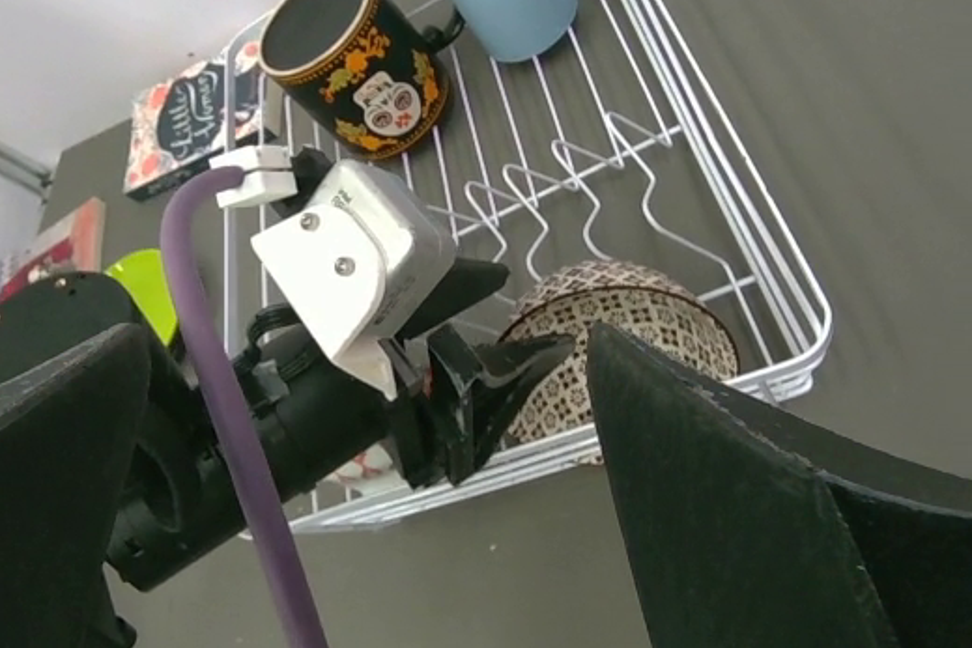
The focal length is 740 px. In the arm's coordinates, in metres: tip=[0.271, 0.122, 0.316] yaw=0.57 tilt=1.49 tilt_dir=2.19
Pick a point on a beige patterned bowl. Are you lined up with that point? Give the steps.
Beige patterned bowl: at (653, 309)
Spot straight below the gripper: (711, 568)
Error right in the picture ≈ 0.019 m (as if seen from straight overhead; perspective puts the point's pixel left of the landing spot)
Error up in the picture ≈ 0.093 m
Picture right, in the arm's axes = (cos(yaw), sin(yaw)) = (cos(0.57), sin(0.57)) = (0.842, 0.540)
Picture up, in the arm's axes = (-sin(yaw), cos(yaw)) = (-0.540, 0.842)
Move = error right × picture right + error up × picture up = 0.019 × (0.842, 0.540) + 0.093 × (-0.540, 0.842) = (-0.034, 0.089) m
Goal = tip + move = (0.271, 0.122) + (-0.034, 0.089) = (0.237, 0.211) m
Distance to move = √((-0.034)² + 0.089²) = 0.095 m
Lined up (within 0.02 m)? 0.095 ≥ 0.02, so no
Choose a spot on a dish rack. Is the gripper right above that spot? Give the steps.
Dish rack: at (599, 148)
Spot straight below the gripper: (711, 568)
Error right in the picture ≈ -0.006 m
Error up in the picture ≈ 0.260 m
Picture right, in the arm's axes = (cos(yaw), sin(yaw)) = (cos(0.57), sin(0.57)) = (0.842, 0.540)
Picture up, in the arm's axes = (-sin(yaw), cos(yaw)) = (-0.540, 0.842)
Move = error right × picture right + error up × picture up = -0.006 × (0.842, 0.540) + 0.260 × (-0.540, 0.842) = (-0.145, 0.216) m
Goal = tip + move = (0.271, 0.122) + (-0.145, 0.216) = (0.126, 0.338) m
Distance to move = √((-0.145)² + 0.216²) = 0.260 m
Lined up (within 0.02 m)? 0.260 ≥ 0.02, so no
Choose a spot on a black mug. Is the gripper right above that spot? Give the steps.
Black mug: at (341, 47)
Spot straight below the gripper: (711, 568)
Error right in the picture ≈ -0.128 m
Error up in the picture ≈ 0.314 m
Picture right, in the arm's axes = (cos(yaw), sin(yaw)) = (cos(0.57), sin(0.57)) = (0.842, 0.540)
Picture up, in the arm's axes = (-sin(yaw), cos(yaw)) = (-0.540, 0.842)
Move = error right × picture right + error up × picture up = -0.128 × (0.842, 0.540) + 0.314 × (-0.540, 0.842) = (-0.277, 0.195) m
Goal = tip + move = (0.271, 0.122) + (-0.277, 0.195) = (-0.006, 0.317) m
Distance to move = √((-0.277)² + 0.195²) = 0.339 m
Lined up (within 0.02 m)? 0.339 ≥ 0.02, so no
